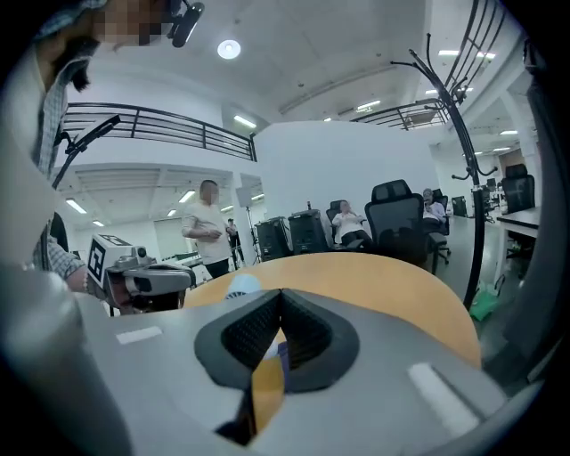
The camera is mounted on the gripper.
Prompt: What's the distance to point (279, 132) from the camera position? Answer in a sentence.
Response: The depth is 2.69 m.

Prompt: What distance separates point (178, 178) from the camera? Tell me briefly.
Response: 2.36 m, roughly.

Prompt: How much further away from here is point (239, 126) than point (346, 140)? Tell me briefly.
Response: Just about 1.84 m.

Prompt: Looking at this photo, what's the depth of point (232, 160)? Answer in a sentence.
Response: The camera is 2.56 m from point (232, 160).

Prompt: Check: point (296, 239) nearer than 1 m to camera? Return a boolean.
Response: false

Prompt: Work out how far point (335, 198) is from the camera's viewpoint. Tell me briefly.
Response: Around 2.31 m.

